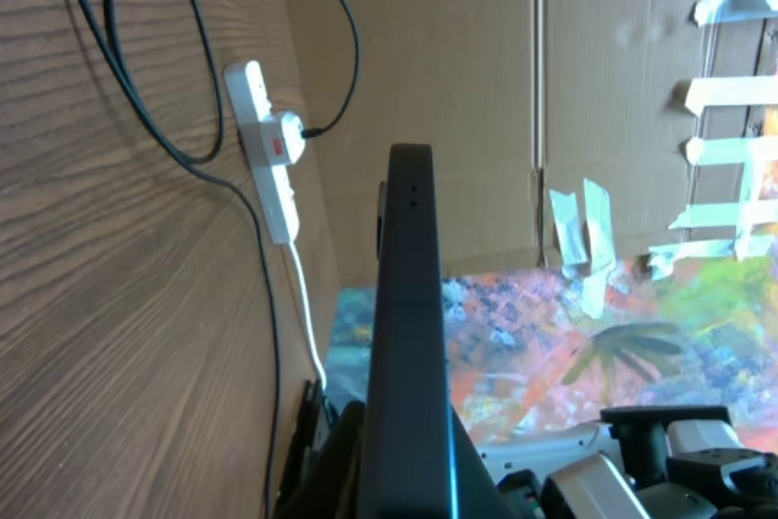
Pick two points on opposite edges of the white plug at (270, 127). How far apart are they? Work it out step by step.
Physical span ≈ 20.2 cm
Edges: (251, 61), (299, 226)
Span in pixels = √((299 - 251)² + (226 - 61)²) = 172 px
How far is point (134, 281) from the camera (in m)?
0.282
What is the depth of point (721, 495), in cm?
26.3
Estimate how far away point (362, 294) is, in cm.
106.6
